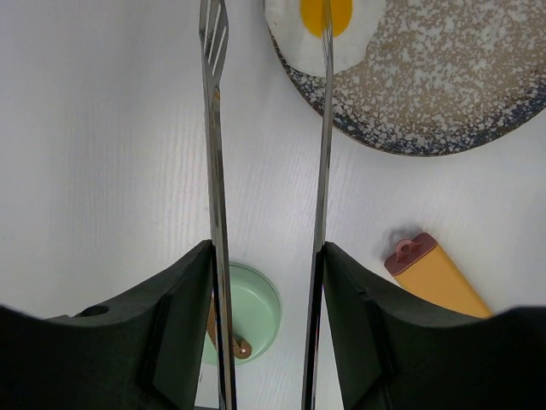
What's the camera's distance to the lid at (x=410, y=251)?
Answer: Looks like 30.7 centimeters.
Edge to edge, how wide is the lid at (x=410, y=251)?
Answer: Close to 2.2 centimeters.
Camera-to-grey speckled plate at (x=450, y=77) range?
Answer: About 26.7 centimeters from the camera.
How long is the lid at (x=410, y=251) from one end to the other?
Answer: Approximately 5.0 centimeters.
